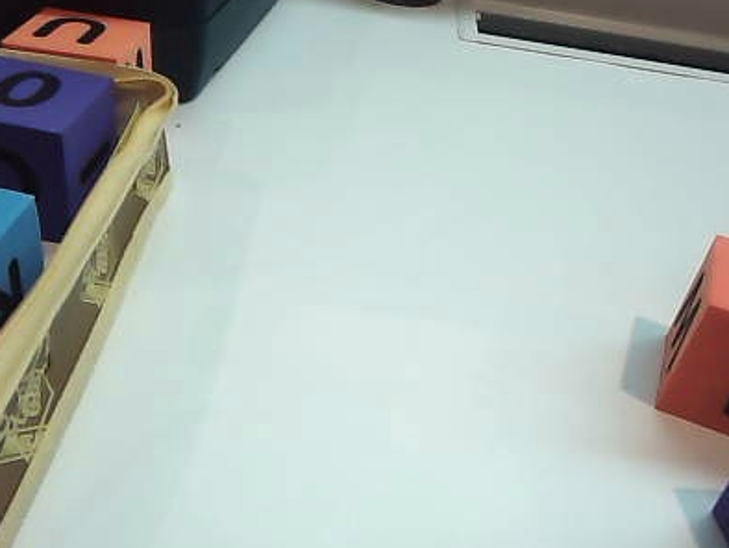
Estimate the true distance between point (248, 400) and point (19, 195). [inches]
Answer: The distance from point (248, 400) to point (19, 195) is 3.9 inches.
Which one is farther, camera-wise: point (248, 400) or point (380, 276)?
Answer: Looking at point (248, 400) and point (380, 276), the one further back is point (380, 276).
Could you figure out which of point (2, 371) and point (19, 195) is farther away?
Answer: Given point (2, 371) and point (19, 195), the farther one from the lens is point (19, 195).
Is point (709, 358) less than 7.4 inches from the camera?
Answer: no
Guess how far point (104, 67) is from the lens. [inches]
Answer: The camera is separated from point (104, 67) by 14.2 inches.
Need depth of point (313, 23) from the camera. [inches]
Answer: Looking through the camera, point (313, 23) is about 22.9 inches away.
